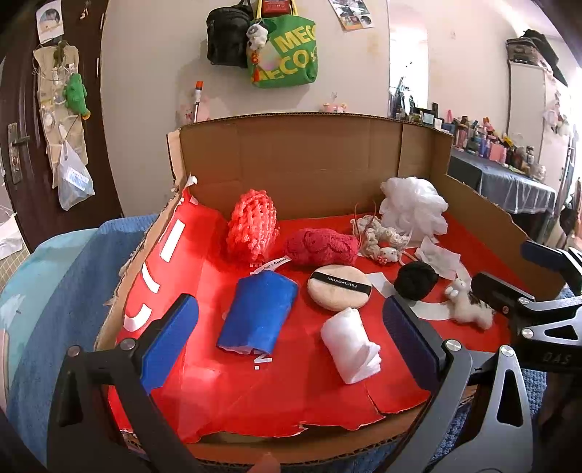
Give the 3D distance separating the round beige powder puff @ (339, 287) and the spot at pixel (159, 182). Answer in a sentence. A string stretched from the round beige powder puff @ (339, 287) to the spot at pixel (159, 182) would measure 134.0 cm.
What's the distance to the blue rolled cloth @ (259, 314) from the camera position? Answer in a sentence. From the look of it, the blue rolled cloth @ (259, 314) is 15.2 cm from the camera.
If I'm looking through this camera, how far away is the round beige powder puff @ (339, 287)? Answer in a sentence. Relative to the camera, the round beige powder puff @ (339, 287) sits at a depth of 17.5 cm.
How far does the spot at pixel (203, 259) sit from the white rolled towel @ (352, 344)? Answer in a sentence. A straight line from the white rolled towel @ (352, 344) to the spot at pixel (203, 259) would be 14.8 cm long.
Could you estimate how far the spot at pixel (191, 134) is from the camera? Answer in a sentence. The camera is separated from the spot at pixel (191, 134) by 22.2 cm.
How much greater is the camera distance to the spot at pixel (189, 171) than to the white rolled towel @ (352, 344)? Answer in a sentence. The depth of the spot at pixel (189, 171) exceeds that of the white rolled towel @ (352, 344) by 11.9 cm.
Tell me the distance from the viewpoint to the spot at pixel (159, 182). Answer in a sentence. Seen from the camera, the spot at pixel (159, 182) lies at a depth of 117.5 cm.
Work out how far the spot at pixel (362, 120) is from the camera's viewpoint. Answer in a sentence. The depth at the spot at pixel (362, 120) is 23.8 cm.
